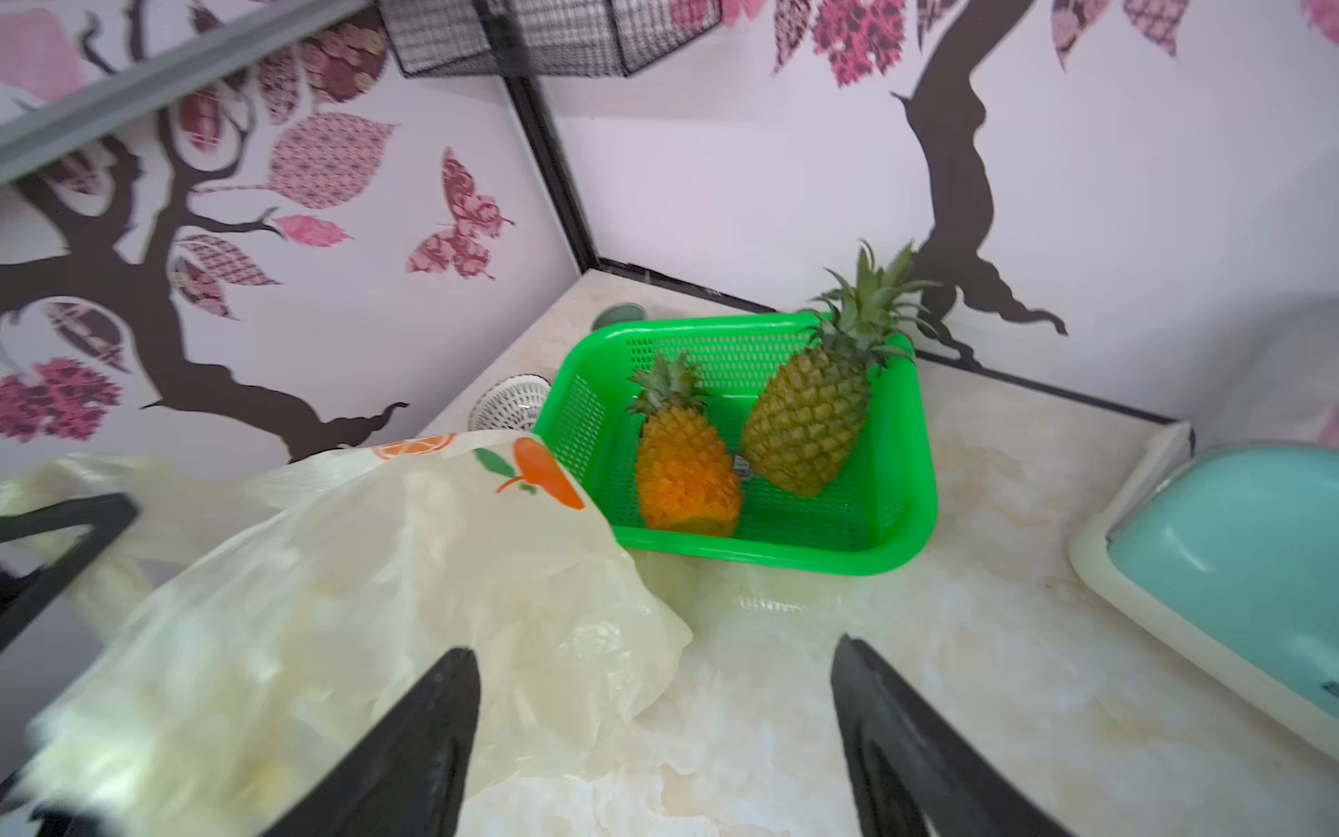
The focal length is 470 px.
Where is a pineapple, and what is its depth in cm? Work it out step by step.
Location: (685, 463)
Endpoints: (638, 451), (721, 441)
Apparent span = √((721 − 638)² + (451 − 441)²) = 84 px
Physical span ≈ 8.2 cm
Distance = focal length × physical span / apparent span = 470 × 8.2 / 84 = 45.9 cm
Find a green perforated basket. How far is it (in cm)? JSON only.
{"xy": [862, 527], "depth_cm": 45.1}
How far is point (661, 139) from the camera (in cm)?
63.4
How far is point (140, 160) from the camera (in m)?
0.457
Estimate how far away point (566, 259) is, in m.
0.872
